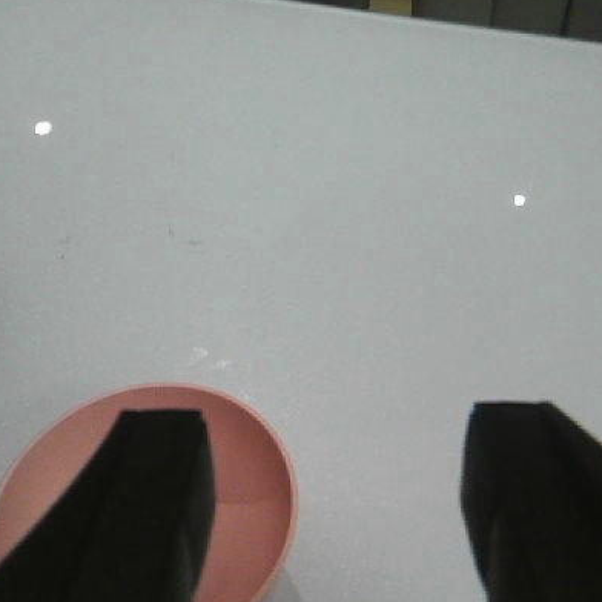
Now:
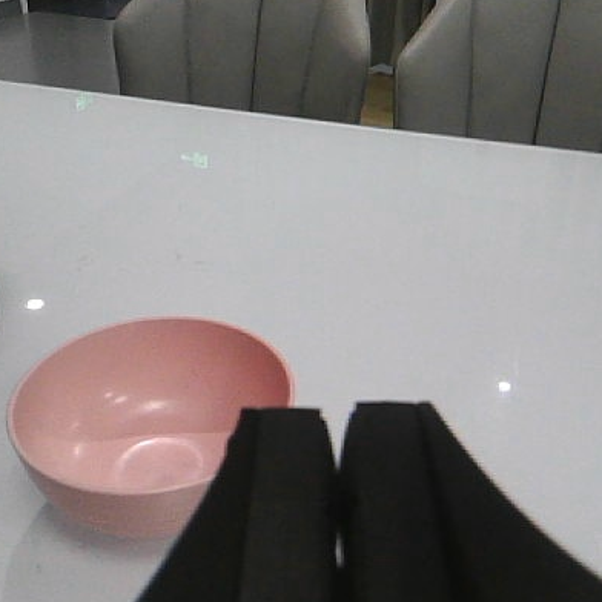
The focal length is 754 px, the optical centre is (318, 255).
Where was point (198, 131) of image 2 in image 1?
[191, 32]
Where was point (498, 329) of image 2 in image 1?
[524, 328]
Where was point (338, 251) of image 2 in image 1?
[349, 215]
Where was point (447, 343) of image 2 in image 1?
[468, 350]
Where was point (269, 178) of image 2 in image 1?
[272, 105]
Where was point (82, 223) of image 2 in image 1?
[65, 183]
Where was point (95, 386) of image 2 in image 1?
hidden
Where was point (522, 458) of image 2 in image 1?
hidden
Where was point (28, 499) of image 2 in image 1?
hidden
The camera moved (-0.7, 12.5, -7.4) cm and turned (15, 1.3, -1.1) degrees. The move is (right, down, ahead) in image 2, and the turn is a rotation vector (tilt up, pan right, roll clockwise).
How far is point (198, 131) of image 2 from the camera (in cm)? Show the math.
In image 1: (191, 32)
Lens distortion: small
Without the rotation = (191, 32) rotated by (-15, -1.3, 1.1) degrees = (181, 233)
Parallax in y = 233 − 131 = 102 px
Pixels from centre = 233 − 255 = -22 px
Depth = (focal length × move down − pixels from centre × move ahead) ÷ parallax = (754 × 12.5 − (-22) × (-7.4)) ÷ 102 = (9425 − 162.8) ÷ 102 = 9262.2 ÷ 102 = 90.8 cm
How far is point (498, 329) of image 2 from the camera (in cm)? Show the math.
In image 1: (524, 328)
Lens distortion: small
Without the rotation = (524, 328) rotated by (-15, -1.3, 1.1) degrees = (515, 540)
Parallax in y = 540 − 329 = 211 px
Pixels from centre = 540 − 255 = 285 px
Depth = (focal length × move down − pixels from centre × move ahead) ÷ parallax = (754 × 12.5 − 285 × (-7.4)) ÷ 211 = (9425 − (-2109)) ÷ 211 = 11534 ÷ 211 = 54.7 cm
